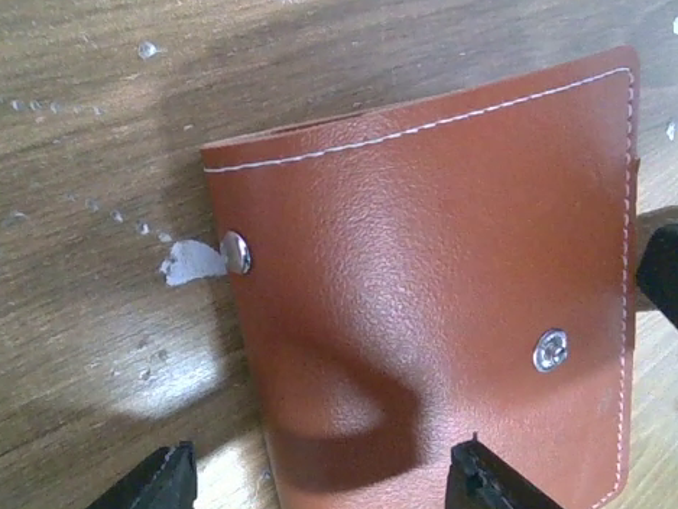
Query: Is the camera more than 4 cm away from the spot at (x=42, y=407)?
Result: Yep.
Query: Depth estimate for the spot at (x=159, y=206), please.
Result: 8.6 cm.
Query: Which is the more distant of the spot at (x=302, y=368) and the spot at (x=451, y=75)?
Result: The spot at (x=451, y=75).
Query: How far back from the spot at (x=331, y=395) is the spot at (x=535, y=415) along the optical axis?
Result: 2.4 cm.
